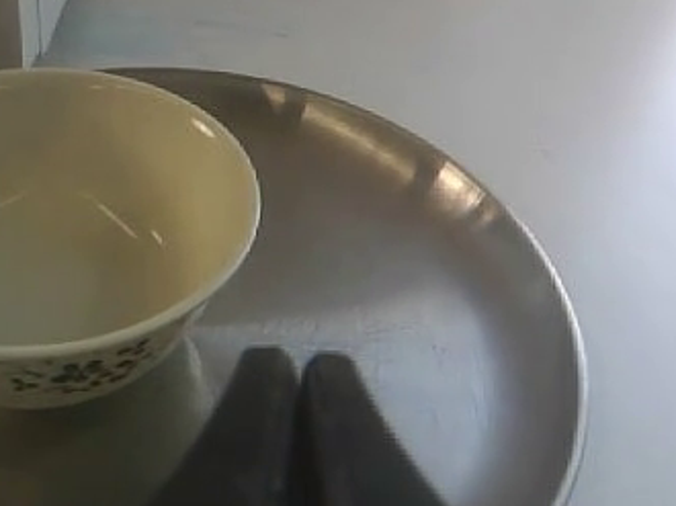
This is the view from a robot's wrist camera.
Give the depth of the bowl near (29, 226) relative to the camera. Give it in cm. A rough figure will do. about 36 cm
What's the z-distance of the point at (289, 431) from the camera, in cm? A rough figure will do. about 10 cm
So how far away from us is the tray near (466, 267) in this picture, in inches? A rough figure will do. about 15 in
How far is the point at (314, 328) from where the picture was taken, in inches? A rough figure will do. about 14 in
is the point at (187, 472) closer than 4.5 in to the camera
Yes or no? yes
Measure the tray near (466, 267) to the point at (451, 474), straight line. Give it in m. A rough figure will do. about 0.09 m
